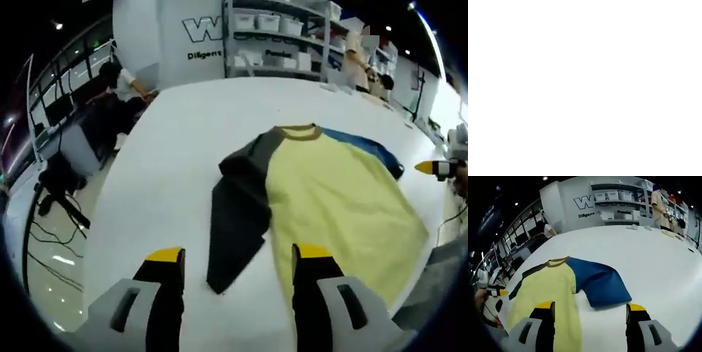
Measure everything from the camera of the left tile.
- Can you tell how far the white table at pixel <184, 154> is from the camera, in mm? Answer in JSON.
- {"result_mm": 303}
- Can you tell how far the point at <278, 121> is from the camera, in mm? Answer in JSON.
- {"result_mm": 395}
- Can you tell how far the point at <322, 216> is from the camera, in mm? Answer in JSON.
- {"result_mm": 192}
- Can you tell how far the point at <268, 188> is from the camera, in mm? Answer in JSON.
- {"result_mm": 212}
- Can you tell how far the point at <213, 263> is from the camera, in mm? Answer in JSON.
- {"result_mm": 150}
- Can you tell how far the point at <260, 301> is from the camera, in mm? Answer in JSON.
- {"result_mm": 126}
